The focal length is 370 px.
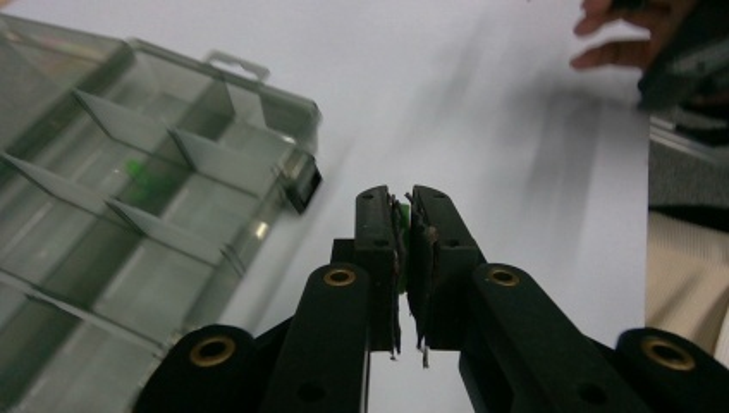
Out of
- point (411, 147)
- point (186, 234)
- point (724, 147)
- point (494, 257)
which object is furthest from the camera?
point (724, 147)

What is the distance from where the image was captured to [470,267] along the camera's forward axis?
0.079m

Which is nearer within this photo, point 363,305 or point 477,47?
point 363,305

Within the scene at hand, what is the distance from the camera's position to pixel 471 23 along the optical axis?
32.3 cm

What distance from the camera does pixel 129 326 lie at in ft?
0.617

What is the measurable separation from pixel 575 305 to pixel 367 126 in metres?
0.170

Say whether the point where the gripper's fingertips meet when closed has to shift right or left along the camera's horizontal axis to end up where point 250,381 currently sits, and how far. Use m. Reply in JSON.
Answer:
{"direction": "left", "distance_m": 0.027}

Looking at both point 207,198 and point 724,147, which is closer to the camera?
point 207,198

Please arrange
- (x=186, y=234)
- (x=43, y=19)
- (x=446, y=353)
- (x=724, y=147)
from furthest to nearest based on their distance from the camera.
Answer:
(x=724, y=147)
(x=43, y=19)
(x=446, y=353)
(x=186, y=234)

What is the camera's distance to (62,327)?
0.176 metres

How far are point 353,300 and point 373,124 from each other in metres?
0.209

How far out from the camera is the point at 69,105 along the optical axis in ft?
0.688

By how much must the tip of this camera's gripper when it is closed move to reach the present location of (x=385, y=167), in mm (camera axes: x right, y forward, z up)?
(4, 132, 33)

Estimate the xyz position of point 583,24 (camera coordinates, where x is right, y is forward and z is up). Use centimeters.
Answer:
(14.2, 23.9, 11.8)

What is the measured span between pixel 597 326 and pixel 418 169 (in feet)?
0.451

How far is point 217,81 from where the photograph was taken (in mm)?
223

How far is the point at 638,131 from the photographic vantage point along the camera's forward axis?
11.01 inches

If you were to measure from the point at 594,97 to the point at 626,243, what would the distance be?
0.411 ft

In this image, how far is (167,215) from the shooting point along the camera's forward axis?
8.58 inches

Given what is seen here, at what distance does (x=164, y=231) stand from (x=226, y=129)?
0.295ft

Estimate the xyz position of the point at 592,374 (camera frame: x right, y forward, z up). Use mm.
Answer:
(30, 49, -22)

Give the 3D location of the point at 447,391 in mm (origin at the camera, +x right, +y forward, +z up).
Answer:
(42, 185, -92)

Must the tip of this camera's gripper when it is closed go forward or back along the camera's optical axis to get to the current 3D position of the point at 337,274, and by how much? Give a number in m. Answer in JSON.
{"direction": "back", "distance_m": 0.038}

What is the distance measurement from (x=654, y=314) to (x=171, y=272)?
0.318 m

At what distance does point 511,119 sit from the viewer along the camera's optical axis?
0.273m

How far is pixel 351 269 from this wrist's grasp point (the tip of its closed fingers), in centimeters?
4.0

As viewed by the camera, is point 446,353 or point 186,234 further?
point 446,353
